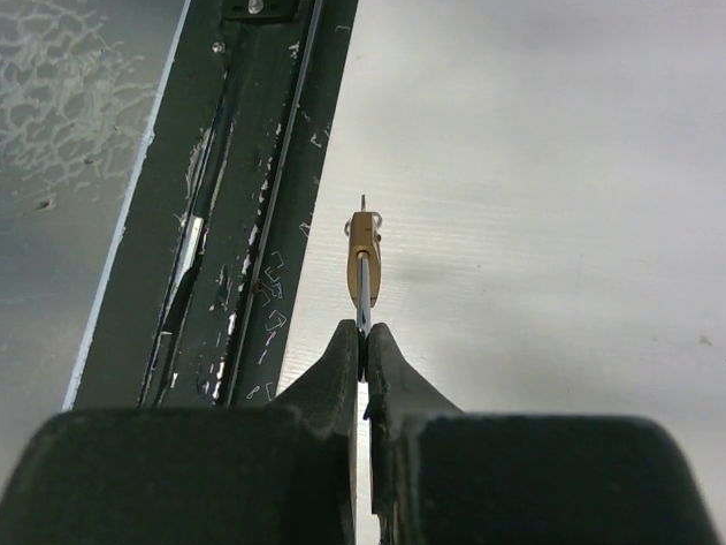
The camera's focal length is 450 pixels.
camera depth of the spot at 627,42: 32.5 centimeters
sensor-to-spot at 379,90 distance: 36.3 centimeters
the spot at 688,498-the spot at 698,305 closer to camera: the spot at 688,498
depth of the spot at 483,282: 30.6 centimeters
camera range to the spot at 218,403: 32.9 centimeters
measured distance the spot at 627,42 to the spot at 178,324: 39.6 centimeters
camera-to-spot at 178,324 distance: 34.8 centimeters
